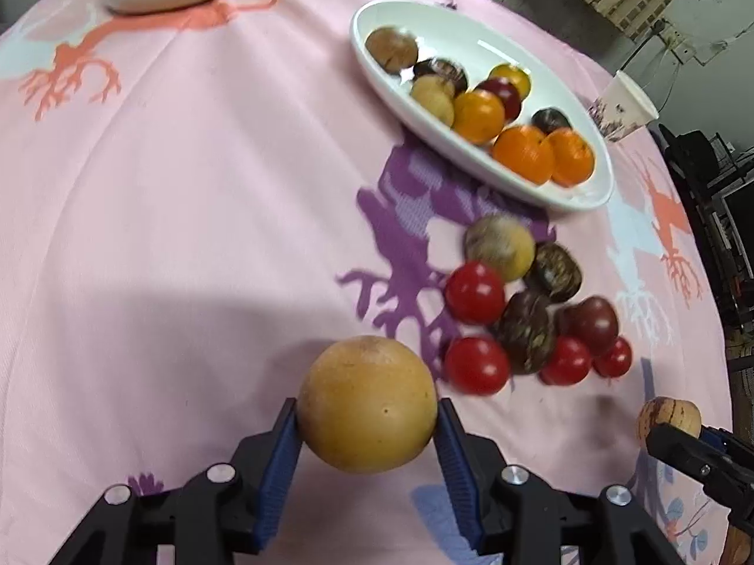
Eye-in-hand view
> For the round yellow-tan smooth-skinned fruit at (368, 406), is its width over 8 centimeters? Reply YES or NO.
NO
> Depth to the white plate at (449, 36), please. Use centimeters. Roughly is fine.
The white plate at (449, 36) sits about 27 centimeters away.
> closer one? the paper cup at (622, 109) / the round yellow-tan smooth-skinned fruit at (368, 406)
the round yellow-tan smooth-skinned fruit
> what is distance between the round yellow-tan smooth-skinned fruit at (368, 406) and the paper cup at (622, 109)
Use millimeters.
About 425 millimeters apart.
